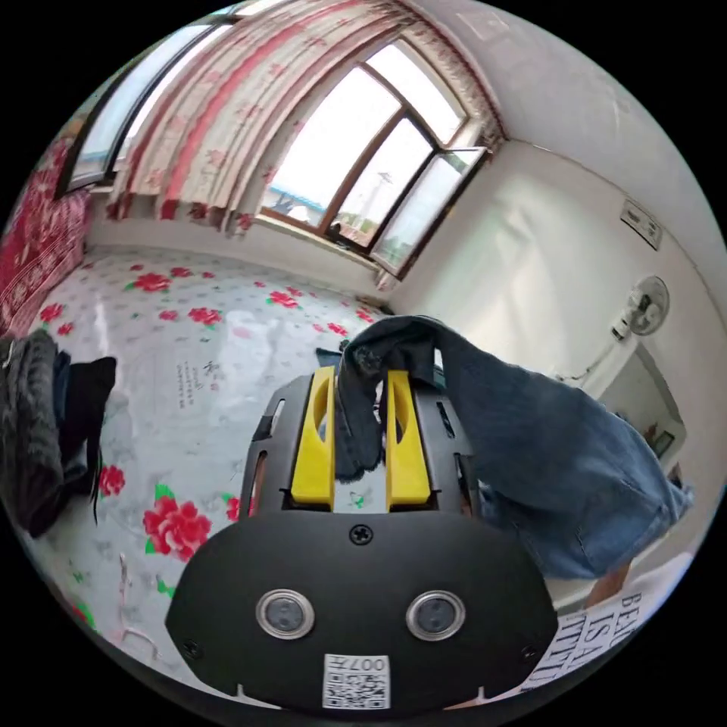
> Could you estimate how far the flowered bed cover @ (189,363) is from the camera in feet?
Around 2.0 ft
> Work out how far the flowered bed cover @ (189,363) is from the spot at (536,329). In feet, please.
Around 8.2 ft
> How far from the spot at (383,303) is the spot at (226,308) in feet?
Around 6.4 ft
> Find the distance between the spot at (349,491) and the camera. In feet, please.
Around 2.0 ft
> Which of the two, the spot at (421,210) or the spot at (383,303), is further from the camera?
The spot at (383,303)
